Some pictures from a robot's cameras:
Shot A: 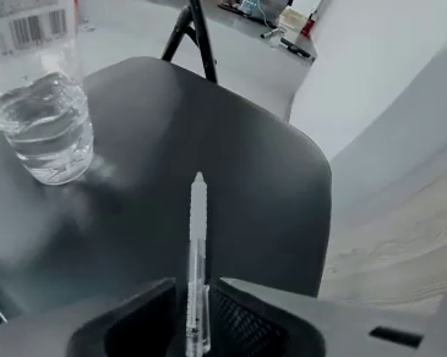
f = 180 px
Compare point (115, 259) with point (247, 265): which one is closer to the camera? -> point (115, 259)
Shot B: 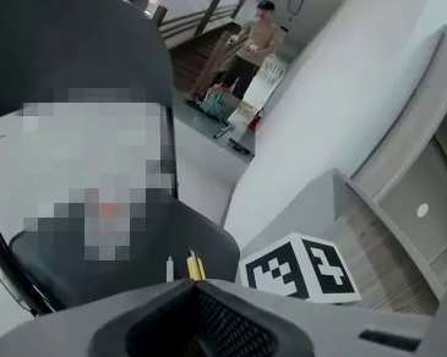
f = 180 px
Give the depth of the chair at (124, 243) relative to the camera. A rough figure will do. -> 0.30 metres
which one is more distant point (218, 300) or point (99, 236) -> point (99, 236)
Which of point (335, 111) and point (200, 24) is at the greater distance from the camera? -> point (200, 24)
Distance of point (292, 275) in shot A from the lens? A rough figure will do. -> 0.13 metres
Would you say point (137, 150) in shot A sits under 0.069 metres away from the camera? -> no
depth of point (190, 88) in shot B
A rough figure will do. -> 3.24 metres
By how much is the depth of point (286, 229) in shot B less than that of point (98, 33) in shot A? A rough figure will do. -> 0.66 metres
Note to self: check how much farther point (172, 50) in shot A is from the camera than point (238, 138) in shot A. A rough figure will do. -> 0.09 metres
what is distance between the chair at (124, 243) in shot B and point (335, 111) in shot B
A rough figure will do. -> 0.72 metres
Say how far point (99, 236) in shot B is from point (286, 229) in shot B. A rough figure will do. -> 0.48 metres
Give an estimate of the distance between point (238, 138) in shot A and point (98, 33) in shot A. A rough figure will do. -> 1.94 metres
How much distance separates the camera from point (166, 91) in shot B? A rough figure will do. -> 0.42 metres
